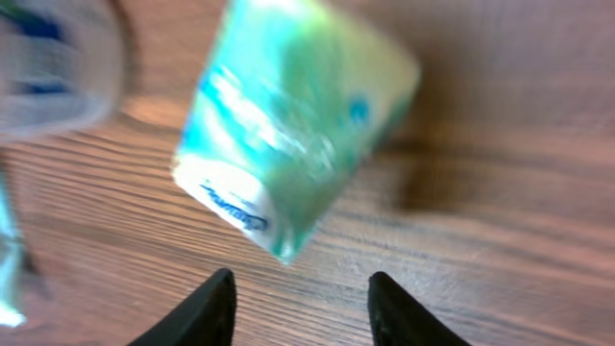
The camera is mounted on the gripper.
Operator: Tell me the distance from the viewpoint to the teal packet at <308, 83>.
a) 44 mm b) 81 mm
Robot: b
Operator: Could you tell me the side and height adjustment to line the gripper up with the teal packet at <308, 83>?
a) 1 mm right; 58 mm up b) 1 mm right; 58 mm down
Robot: a
